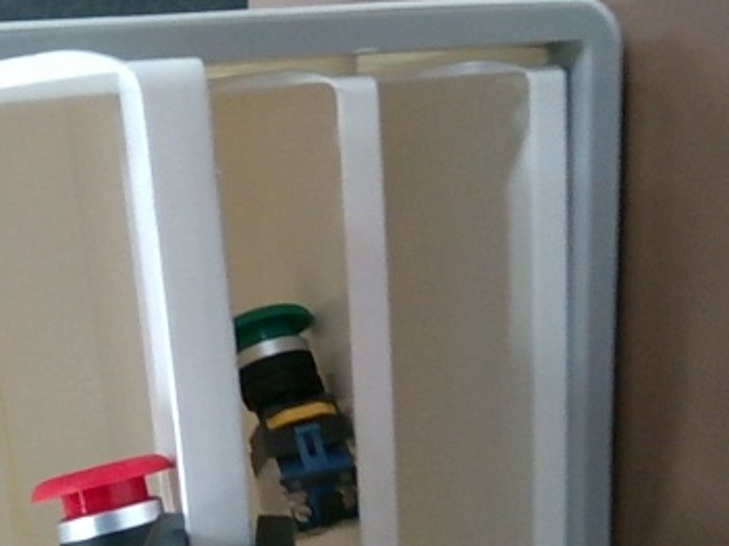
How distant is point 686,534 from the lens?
25.9 centimetres

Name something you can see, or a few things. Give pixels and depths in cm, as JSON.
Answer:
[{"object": "green-capped button", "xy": [281, 401], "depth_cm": 26.9}]

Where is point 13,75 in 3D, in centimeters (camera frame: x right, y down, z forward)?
(-7.4, -4.2, 16.3)

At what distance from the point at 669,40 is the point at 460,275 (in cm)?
10.1

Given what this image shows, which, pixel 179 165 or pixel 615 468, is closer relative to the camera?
pixel 179 165

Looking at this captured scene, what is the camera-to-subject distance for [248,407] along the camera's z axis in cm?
27.3

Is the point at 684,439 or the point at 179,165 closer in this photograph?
the point at 179,165

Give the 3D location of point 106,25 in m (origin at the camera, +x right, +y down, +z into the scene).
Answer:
(-0.064, -0.061, 0.193)

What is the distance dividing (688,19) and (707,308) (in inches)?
3.23

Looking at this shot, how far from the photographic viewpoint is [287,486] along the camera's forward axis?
0.850 feet

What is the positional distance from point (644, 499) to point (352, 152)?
152mm

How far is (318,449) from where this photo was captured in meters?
0.262

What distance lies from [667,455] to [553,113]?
114mm

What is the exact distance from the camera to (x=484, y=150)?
28.0 centimetres

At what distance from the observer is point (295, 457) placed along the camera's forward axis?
0.263 m

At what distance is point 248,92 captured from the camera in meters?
0.235

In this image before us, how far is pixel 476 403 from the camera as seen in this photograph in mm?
310

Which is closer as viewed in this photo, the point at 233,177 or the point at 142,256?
the point at 142,256
